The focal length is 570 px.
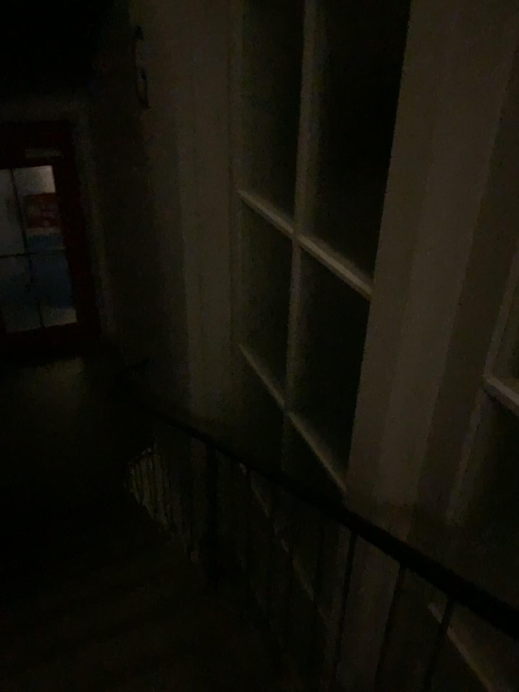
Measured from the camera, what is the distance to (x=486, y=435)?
5.04 ft

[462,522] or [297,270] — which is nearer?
[462,522]

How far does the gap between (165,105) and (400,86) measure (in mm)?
1696

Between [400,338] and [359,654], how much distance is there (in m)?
1.32

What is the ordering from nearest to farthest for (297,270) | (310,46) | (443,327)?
(443,327)
(310,46)
(297,270)

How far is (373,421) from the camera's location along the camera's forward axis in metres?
1.58

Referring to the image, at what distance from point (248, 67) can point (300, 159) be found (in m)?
0.75

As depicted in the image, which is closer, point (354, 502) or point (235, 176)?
point (354, 502)

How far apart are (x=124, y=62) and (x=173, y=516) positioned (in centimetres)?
275

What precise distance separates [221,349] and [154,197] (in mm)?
1019

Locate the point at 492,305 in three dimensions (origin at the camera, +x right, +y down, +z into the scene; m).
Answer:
(0.56, -0.08, 1.37)

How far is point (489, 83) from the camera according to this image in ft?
3.84

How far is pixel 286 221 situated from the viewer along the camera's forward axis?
2.42 m

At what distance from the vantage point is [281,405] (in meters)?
2.74

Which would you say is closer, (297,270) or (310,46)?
(310,46)

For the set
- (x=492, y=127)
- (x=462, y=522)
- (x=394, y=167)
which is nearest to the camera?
(x=492, y=127)

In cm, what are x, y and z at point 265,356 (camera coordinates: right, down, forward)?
(4, 10, 318)

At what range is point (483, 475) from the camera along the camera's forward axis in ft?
5.44

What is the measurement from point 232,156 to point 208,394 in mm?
1438

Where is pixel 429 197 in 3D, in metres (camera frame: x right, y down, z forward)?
(0.37, -0.31, 1.25)

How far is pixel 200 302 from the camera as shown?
10.3 ft

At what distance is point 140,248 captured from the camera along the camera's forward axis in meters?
4.24

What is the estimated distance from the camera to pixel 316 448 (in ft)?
7.83
